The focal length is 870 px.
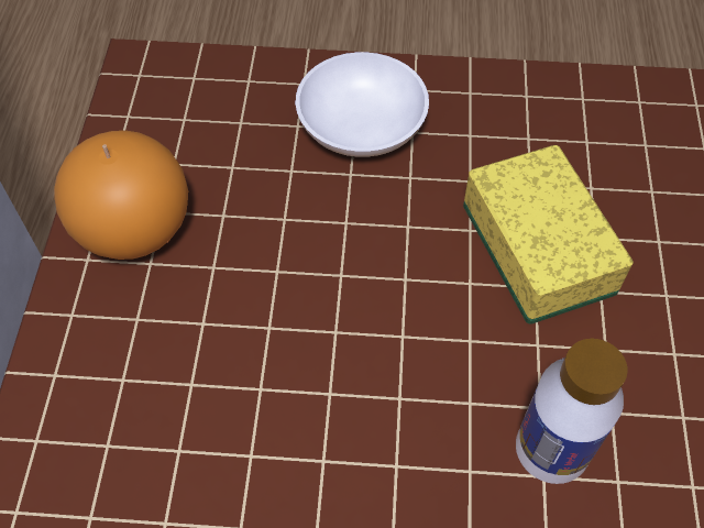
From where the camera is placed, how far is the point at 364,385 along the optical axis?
540 mm

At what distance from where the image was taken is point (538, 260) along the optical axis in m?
0.542

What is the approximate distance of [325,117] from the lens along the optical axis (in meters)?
0.652

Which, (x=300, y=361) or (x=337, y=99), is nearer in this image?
(x=300, y=361)

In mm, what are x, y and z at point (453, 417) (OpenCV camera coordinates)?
(62, 93, 528)

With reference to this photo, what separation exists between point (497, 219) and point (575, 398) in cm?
16.2

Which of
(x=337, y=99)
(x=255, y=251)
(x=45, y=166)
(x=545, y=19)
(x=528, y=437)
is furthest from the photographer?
(x=545, y=19)

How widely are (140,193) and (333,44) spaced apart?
126.3 centimetres

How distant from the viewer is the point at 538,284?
1.747 ft

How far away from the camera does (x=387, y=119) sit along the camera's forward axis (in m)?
0.652

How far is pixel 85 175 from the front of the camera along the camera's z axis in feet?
1.750

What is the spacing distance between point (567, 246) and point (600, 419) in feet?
0.466

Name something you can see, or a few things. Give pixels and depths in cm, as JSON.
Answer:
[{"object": "bottle", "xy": [572, 411], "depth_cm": 43.6}, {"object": "sponge", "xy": [545, 233], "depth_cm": 55.2}, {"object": "bowl", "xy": [362, 103], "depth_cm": 66.0}]

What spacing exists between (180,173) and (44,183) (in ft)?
3.531

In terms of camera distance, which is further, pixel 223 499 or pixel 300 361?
pixel 300 361

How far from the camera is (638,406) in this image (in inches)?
20.94

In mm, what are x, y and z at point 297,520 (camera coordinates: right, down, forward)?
(-31, 145, 495)

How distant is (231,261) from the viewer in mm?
589
